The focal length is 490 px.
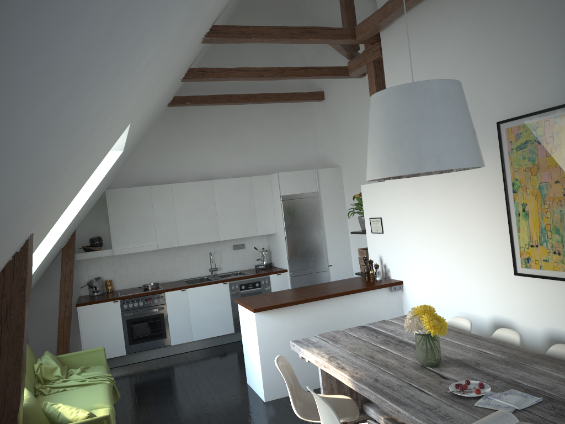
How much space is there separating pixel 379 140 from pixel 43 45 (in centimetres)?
218

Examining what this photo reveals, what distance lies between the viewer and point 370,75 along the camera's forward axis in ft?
17.8

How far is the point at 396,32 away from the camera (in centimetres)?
485

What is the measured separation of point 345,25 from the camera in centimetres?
582

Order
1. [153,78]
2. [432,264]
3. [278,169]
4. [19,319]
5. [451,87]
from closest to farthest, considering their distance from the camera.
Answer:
[19,319], [451,87], [153,78], [432,264], [278,169]

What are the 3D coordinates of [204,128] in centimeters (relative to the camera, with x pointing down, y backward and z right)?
(-130, -767, -121)

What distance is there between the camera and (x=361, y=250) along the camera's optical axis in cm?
615

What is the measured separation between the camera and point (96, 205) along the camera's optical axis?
7.09 m

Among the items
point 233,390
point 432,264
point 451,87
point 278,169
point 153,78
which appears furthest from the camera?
point 278,169

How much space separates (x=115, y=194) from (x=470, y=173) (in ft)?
15.4

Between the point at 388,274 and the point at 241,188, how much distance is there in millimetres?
2807

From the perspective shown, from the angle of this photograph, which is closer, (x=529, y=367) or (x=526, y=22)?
(x=529, y=367)

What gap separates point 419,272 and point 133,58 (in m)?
3.84

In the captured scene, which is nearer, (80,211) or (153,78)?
(153,78)

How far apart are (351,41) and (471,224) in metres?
2.30

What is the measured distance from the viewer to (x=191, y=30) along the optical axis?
317cm

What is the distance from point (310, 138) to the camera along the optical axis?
8.28m

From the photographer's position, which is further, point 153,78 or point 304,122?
point 304,122

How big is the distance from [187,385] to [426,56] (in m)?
4.23

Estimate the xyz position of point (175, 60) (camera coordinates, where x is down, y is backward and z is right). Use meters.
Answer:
(-1.10, -3.55, -0.78)

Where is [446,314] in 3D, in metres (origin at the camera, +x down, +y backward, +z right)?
(0.97, -4.61, 1.55)

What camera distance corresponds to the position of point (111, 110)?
86.9 inches

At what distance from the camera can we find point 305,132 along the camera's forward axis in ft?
27.1
